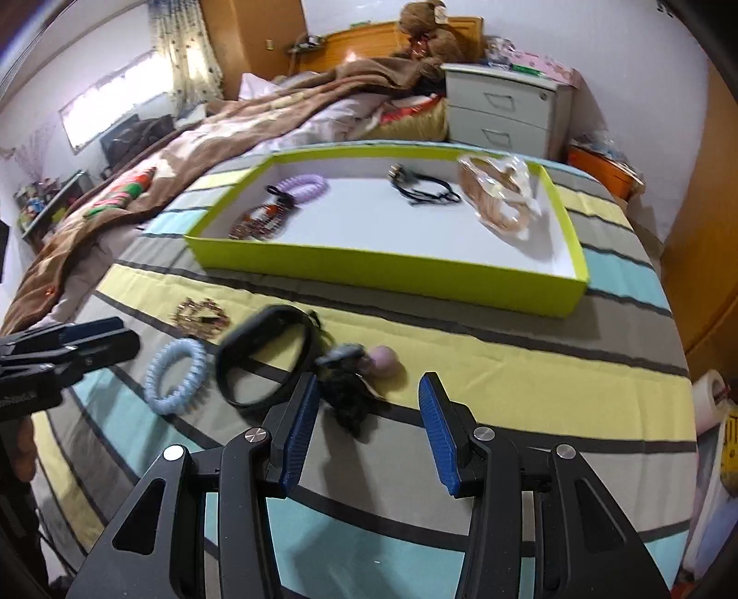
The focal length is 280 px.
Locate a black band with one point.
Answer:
(265, 362)

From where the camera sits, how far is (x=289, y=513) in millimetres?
98

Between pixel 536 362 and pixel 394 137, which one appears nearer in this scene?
pixel 536 362

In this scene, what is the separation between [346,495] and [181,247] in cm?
26.7

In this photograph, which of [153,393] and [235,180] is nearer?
[153,393]

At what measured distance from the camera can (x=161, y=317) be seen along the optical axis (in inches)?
7.15

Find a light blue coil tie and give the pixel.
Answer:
(174, 376)

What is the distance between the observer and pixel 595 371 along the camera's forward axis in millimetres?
115

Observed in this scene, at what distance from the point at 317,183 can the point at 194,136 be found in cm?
103.8

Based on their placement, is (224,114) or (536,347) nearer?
(536,347)

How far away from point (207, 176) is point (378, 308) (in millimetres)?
395

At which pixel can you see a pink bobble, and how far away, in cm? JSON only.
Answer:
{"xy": [355, 383], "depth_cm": 12.1}

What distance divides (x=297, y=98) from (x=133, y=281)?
1.067m

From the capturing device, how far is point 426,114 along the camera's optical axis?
2.650 feet

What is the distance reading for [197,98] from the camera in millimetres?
1663

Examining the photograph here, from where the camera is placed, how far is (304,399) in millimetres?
98

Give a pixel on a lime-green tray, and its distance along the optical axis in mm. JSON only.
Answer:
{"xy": [392, 272], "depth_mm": 151}

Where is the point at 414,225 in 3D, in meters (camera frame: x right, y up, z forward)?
(0.035, 0.062, 0.202)

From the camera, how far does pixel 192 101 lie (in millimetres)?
1649

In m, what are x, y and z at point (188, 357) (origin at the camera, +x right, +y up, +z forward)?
(-0.115, -0.031, 0.155)

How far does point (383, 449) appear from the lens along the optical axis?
0.113m
